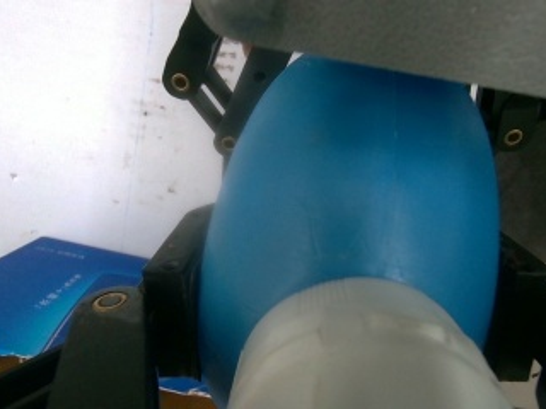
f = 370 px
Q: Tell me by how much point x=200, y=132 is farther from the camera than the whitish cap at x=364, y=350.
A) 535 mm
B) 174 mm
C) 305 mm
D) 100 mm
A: C)
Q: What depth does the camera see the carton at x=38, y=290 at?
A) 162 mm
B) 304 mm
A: B)
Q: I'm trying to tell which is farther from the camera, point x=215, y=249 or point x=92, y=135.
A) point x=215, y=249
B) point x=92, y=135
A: B)
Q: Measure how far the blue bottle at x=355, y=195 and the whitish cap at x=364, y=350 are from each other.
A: 28 mm
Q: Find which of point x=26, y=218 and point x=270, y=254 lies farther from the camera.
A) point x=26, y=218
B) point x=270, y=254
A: A)
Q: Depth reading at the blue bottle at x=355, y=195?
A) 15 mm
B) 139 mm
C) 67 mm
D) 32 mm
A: C)
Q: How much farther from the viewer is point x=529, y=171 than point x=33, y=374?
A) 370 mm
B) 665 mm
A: A)
